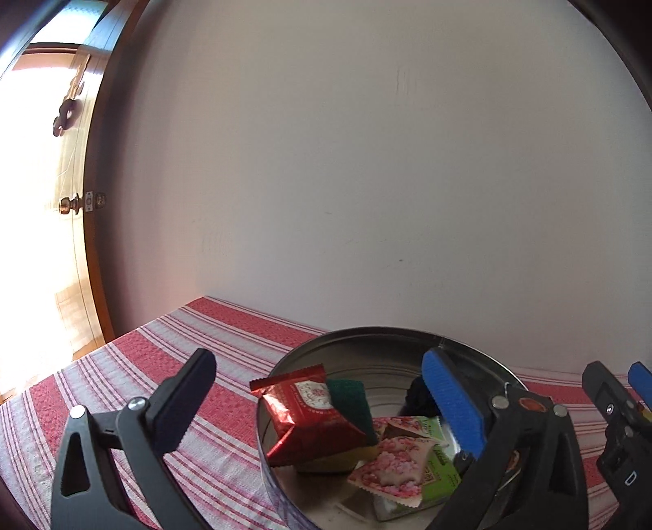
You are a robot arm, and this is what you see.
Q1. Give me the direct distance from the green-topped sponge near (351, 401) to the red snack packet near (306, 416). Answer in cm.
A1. 5.8 cm.

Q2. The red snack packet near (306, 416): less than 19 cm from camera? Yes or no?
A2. Yes.

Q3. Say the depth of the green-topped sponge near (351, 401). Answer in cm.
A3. 17.3 cm.

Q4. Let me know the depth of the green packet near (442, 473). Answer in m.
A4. 0.124 m.

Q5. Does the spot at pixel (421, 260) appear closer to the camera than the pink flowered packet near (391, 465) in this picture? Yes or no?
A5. No.

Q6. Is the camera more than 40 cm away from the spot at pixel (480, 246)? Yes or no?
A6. No.

